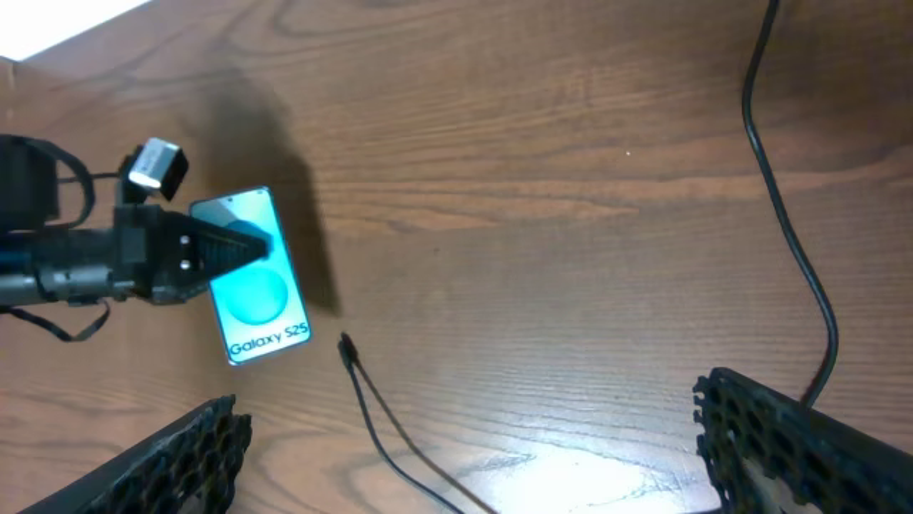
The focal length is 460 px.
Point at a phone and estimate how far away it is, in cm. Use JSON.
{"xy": [258, 300], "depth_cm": 39.1}
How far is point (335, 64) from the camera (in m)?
0.466
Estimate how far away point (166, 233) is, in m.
0.357
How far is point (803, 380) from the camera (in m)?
0.279
